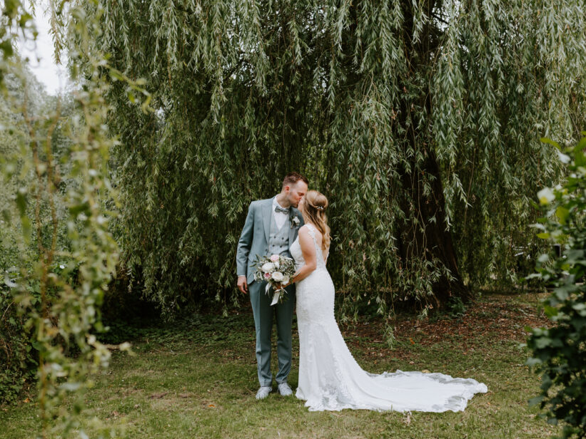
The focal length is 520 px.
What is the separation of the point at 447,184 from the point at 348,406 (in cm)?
207

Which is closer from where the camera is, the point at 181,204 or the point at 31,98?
the point at 181,204

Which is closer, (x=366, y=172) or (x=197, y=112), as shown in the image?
(x=366, y=172)

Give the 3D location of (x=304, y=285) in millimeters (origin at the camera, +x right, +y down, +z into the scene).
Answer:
(100, 568, 4495)

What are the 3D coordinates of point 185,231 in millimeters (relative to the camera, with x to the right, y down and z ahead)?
(-1108, 129, 5482)

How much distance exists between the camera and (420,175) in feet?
19.0

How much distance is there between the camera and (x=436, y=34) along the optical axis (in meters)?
5.71

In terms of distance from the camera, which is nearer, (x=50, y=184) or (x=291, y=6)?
(x=50, y=184)

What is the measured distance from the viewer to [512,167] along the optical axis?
477 cm

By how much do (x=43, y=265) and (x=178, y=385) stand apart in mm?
3724

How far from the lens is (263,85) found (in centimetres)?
456

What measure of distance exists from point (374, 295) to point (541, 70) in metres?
2.56

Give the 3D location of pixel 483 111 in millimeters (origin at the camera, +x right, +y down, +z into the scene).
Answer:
(1618, -918, 4344)

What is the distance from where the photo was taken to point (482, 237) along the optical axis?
6.73 m

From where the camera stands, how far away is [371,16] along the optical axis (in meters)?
4.35

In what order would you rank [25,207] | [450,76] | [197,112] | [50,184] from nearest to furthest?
[25,207]
[50,184]
[450,76]
[197,112]

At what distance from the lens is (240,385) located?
16.2 feet

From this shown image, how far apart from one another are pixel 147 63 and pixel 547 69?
3653 mm

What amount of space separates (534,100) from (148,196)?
3760 millimetres

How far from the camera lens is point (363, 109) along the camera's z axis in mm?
4337

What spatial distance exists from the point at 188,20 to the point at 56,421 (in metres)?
3.53

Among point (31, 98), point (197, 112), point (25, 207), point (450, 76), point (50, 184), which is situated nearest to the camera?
point (25, 207)

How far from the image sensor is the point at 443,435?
343 centimetres
